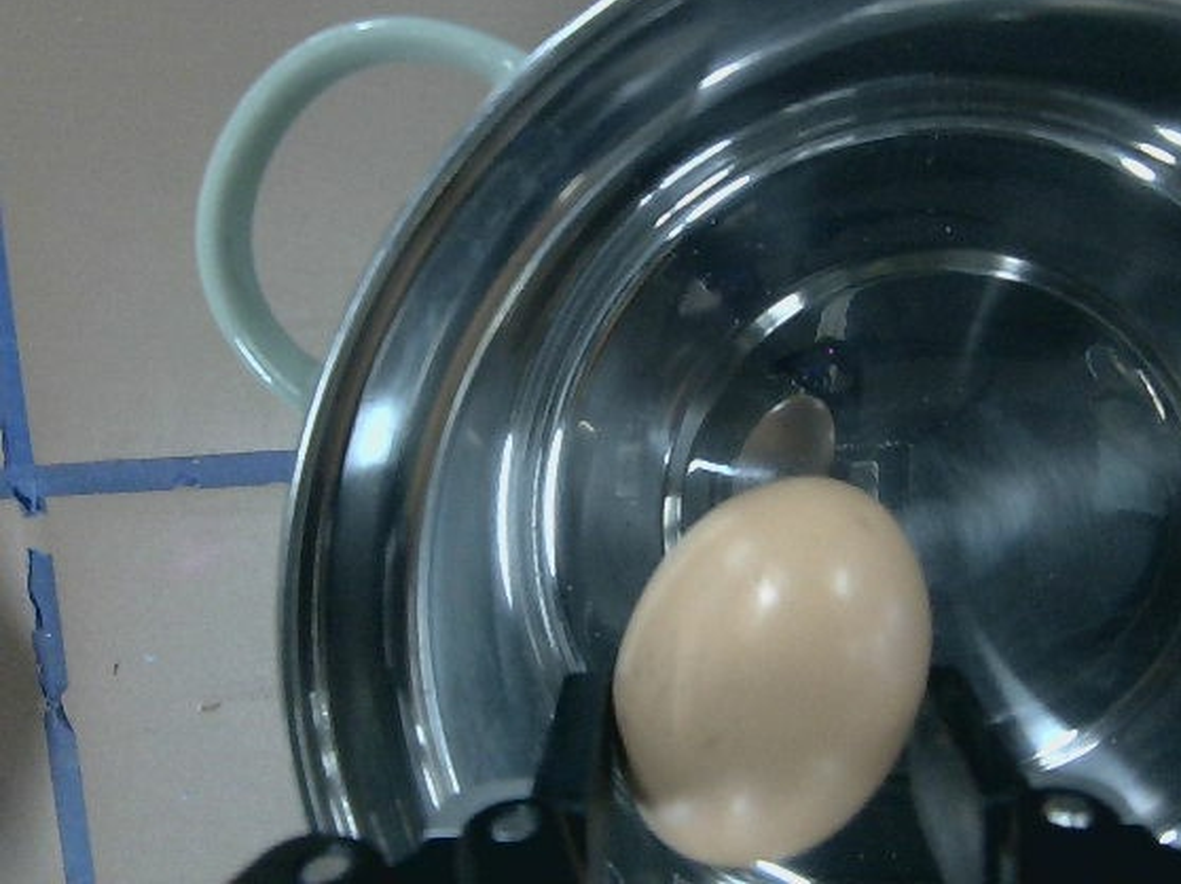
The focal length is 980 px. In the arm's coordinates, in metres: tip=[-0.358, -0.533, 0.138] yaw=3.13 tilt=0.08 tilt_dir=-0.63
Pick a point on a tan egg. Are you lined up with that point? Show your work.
Tan egg: at (771, 675)
Going straight down, the gripper lands at: (758, 730)
Gap right in the picture ≈ 0.002 m
Gap up in the picture ≈ 0.015 m
Picture right, in the arm's axes = (cos(yaw), sin(yaw)) = (cos(3.13), sin(3.13)) = (-1.000, 0.012)
Picture up, in the arm's axes = (-sin(yaw), cos(yaw)) = (-0.012, -1.000)
Move = gap right * picture right + gap up * picture up = 0.002 * (-1.000, 0.012) + 0.015 * (-0.012, -1.000) = (-0.002, -0.015) m
Target = tip + move = (-0.358, -0.533) + (-0.002, -0.015) = (-0.360, -0.548) m
Length of the move = sqrt((-0.002)^2 + (-0.015)^2) = 0.015 m
Lined up (within 0.02 m)? 0.015 < 0.02, so yes
